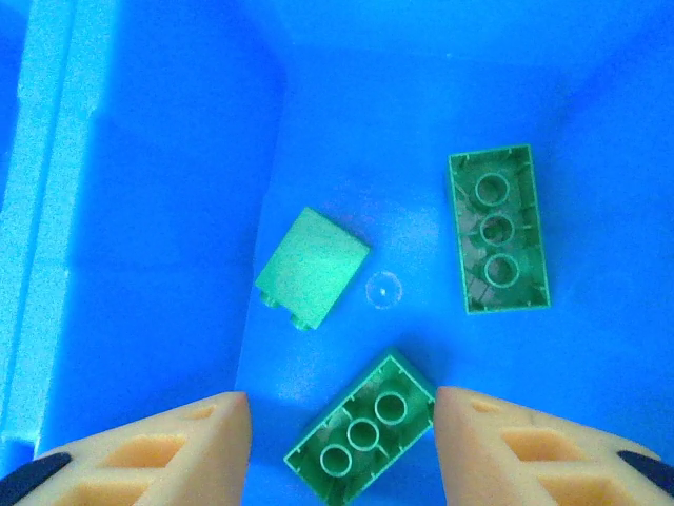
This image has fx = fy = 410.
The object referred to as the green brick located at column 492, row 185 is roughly 6.6 cm long.
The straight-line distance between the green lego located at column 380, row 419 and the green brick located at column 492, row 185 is 10.5 cm.
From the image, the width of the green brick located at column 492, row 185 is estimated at 3.1 cm.
